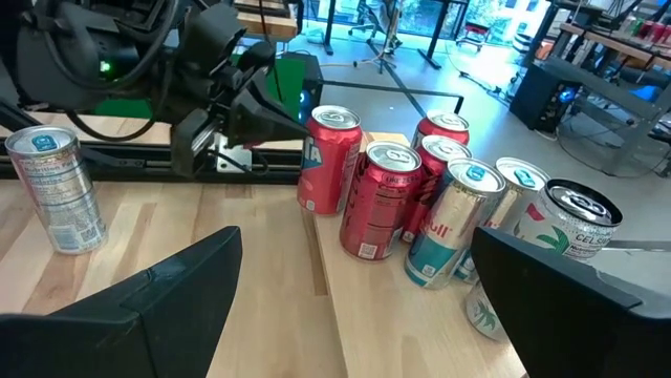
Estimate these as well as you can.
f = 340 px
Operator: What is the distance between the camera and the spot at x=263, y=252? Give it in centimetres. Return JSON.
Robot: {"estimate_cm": 42.0}
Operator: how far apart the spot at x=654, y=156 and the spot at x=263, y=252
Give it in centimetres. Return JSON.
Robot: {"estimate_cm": 371.7}
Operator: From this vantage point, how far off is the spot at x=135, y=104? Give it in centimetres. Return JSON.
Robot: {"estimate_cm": 136.6}
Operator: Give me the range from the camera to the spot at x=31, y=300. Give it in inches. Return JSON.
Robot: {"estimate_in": 12.8}
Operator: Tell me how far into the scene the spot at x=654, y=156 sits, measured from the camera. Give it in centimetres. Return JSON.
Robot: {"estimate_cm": 284.0}
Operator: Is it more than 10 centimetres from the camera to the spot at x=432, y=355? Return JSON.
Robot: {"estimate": true}
